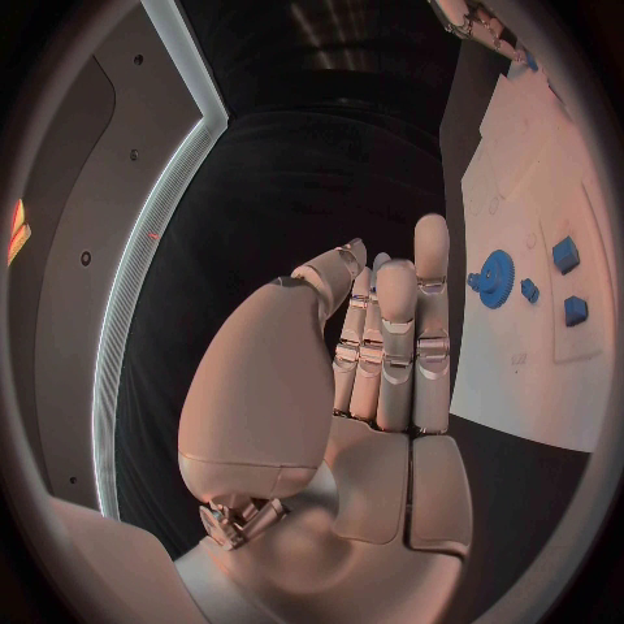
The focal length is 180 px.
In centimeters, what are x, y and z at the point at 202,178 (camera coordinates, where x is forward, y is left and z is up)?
(116.8, 97.1, 93.2)

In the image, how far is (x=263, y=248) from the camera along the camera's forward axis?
80.3 centimetres

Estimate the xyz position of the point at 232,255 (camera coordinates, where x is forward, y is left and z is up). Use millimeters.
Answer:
(838, 429, 242)

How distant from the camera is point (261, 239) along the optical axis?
819 millimetres

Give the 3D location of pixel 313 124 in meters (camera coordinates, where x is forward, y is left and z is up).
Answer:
(1.004, 0.007, 1.106)

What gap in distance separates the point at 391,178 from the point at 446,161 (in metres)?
0.417

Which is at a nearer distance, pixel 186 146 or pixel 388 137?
pixel 388 137

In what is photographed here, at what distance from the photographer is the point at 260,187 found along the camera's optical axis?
3.041 ft

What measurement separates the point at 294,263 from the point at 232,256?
361 millimetres

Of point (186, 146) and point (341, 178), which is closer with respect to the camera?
point (341, 178)

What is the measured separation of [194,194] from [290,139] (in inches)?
33.50

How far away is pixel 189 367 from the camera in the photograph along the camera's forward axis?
74.7 centimetres

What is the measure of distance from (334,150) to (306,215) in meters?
0.447

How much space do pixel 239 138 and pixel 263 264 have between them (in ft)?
4.067

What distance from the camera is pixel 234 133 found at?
1272 millimetres

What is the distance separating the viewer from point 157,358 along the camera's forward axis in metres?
0.815

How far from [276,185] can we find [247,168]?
0.349 metres

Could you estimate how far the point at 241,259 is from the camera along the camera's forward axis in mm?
819

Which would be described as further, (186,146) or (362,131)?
(186,146)

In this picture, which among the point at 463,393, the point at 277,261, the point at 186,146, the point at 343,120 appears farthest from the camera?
the point at 186,146

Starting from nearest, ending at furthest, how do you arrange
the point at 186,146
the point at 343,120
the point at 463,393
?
the point at 463,393
the point at 343,120
the point at 186,146

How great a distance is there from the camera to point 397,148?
80.0 centimetres

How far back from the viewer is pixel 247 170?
101.3cm
